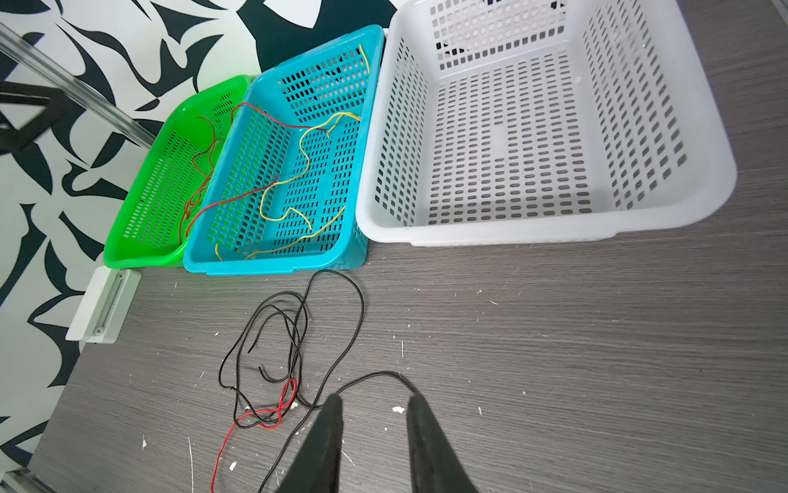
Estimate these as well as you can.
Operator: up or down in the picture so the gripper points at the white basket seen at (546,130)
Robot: Go up.
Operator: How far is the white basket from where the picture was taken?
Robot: It's roughly 330 mm from the lens.
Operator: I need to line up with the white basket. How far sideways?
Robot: Close to 197 mm right.
